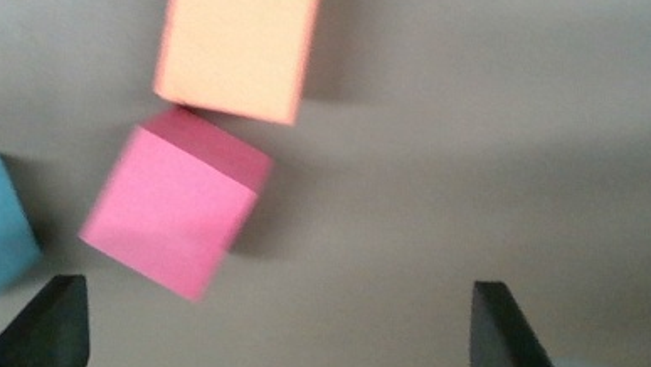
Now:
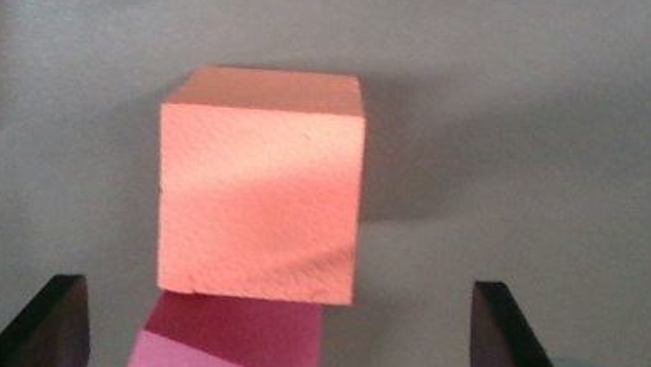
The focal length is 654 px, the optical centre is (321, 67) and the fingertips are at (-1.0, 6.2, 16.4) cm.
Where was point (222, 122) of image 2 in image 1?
out of view
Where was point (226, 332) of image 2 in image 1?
[199, 139]
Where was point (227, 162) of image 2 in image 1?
[218, 9]
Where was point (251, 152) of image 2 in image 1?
[235, 4]
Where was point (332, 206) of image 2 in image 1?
[284, 47]
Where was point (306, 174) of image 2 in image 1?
[271, 24]
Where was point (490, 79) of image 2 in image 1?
[417, 3]
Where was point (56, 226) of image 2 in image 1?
[79, 74]
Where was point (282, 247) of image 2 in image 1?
[246, 74]
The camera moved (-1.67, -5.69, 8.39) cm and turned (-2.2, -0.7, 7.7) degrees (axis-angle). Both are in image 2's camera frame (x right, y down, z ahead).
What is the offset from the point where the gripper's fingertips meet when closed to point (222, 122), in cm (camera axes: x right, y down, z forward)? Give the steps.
Match in image 1: out of view, so can't triangulate
Depth by eye ≈ 19.0 cm
Right of the camera = (x - centre x) * depth / focal length = (222 - 321) * 19.0 / 654 = -2.9 cm
Down from the camera = (y - centre y) * depth / focal length = (122 - 67) * 19.0 / 654 = 1.6 cm
From the fingertips = (right, down, depth) - fingertips = (-2.9, 1.6, 19.0) - (-1.0, 6.2, 16.4) = (-1.9, -4.6, 2.6) cm
Between the fingers? no
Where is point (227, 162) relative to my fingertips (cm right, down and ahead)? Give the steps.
Match in image 1: (218, 9)
Lens distortion: small
Without the rotation = (218, 9) rotated by (2.2, 0.7, -7.7) degrees = (217, -2)
Shift in y = -2 - 162 = -164 px
Pixels from centre = -2 - 67 = -69 px
Depth = (focal length * move down - pixels from centre * move ahead) / shift = (654 * (-5.69) - (-69) * 8.39) / (-164) = (-3721.26 - (-578.91)) / (-164) = -3142.35 / (-164) = 19.2 cm
Right of the camera = (x - centre x) * depth / focal length = (227 - 321) * 19.2 / 654 = -2.8 cm
Down from the camera = (y - centre y) * depth / focal length = (162 - 67) * 19.2 / 654 = 2.8 cm
From the fingertips = (right, down, depth) - fingertips = (-2.8, 2.8, 19.2) - (-1.0, 6.2, 16.4) = (-1.8, -3.4, 2.8) cm
Between the fingers? no
